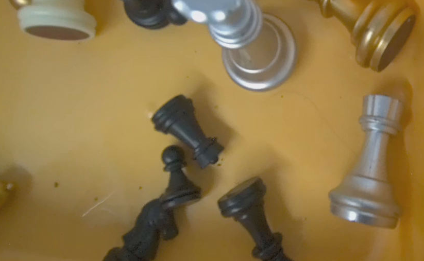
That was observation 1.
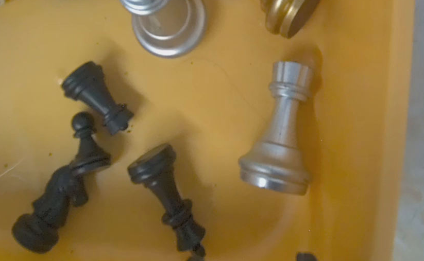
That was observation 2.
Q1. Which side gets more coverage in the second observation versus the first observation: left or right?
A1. Right

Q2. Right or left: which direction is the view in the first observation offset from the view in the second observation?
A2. Left

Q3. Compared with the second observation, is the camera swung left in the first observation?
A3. Yes

